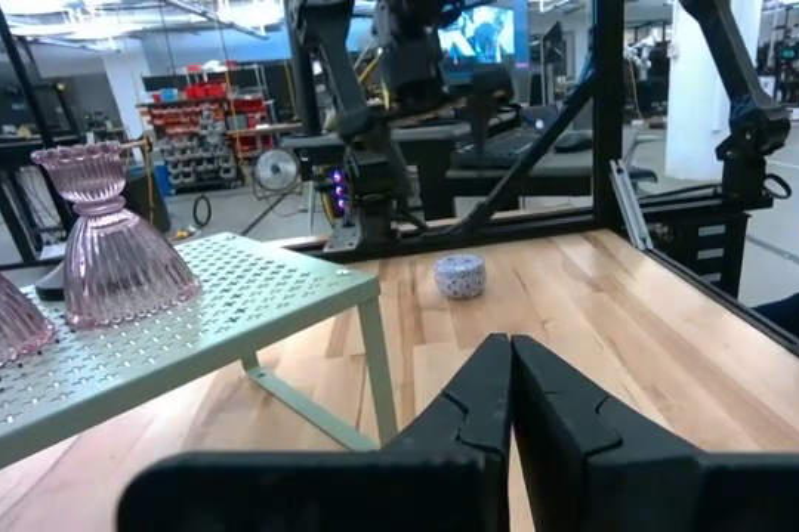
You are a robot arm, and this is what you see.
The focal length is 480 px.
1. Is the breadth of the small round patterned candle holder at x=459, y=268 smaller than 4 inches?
yes
